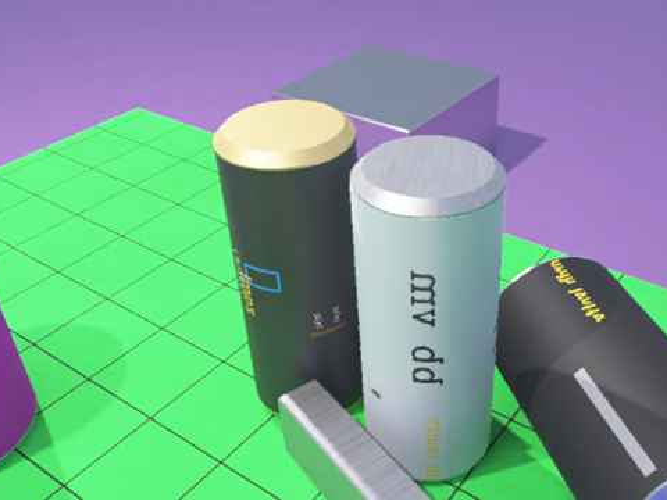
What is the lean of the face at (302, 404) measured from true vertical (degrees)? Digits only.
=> 90
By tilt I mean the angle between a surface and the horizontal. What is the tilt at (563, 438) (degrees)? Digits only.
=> 76
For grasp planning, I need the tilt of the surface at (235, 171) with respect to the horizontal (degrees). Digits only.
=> 90
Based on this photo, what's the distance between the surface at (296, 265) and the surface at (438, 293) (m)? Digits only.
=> 0.06
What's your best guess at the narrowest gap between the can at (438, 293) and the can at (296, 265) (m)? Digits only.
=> 0.01
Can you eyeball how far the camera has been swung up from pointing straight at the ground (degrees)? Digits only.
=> 56
